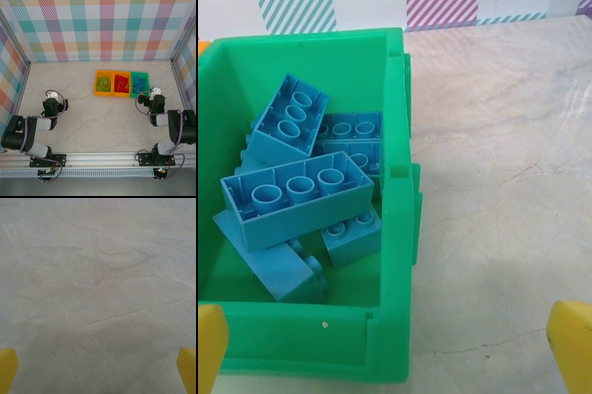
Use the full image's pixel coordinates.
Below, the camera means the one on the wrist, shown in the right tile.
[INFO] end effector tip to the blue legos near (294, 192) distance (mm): 77
